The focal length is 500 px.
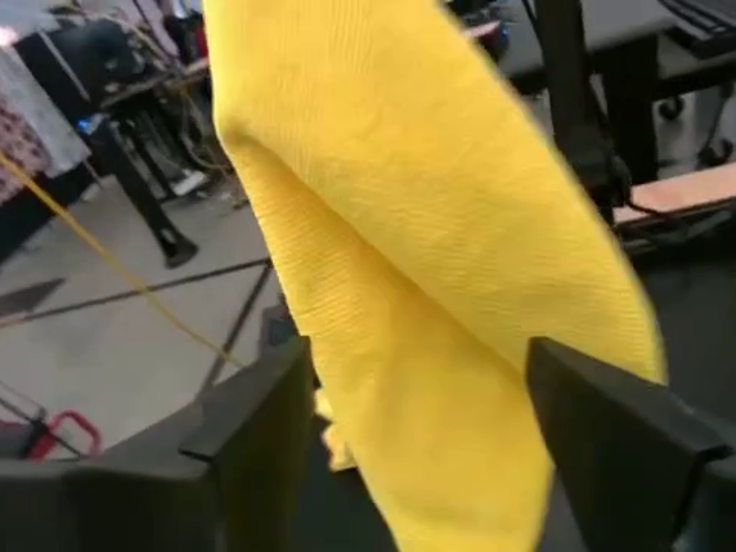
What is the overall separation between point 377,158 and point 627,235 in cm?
57.2

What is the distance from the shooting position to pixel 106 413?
2217mm

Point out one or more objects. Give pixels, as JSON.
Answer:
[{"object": "hanging yellow towel", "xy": [405, 261]}]

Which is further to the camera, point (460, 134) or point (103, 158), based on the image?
point (103, 158)

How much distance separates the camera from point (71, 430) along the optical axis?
2057 mm

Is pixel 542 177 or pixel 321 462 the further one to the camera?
pixel 321 462

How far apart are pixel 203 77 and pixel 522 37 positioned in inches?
153.05

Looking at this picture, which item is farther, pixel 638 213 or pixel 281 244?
pixel 638 213

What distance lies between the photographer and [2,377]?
288.0 cm

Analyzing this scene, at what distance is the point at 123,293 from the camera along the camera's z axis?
322.4cm

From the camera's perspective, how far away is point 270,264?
111.48 inches

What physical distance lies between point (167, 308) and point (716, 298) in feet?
9.200

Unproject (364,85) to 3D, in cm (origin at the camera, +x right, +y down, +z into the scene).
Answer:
(-0.1, -4.4, 11.5)

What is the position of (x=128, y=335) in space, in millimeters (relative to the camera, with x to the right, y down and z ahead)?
(-1320, 325, 2746)

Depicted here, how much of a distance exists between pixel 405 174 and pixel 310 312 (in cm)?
4.7

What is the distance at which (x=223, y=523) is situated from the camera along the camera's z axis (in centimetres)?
6.0

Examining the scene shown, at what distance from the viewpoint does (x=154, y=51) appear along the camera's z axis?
12.955 feet

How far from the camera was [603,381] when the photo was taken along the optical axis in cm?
8.0
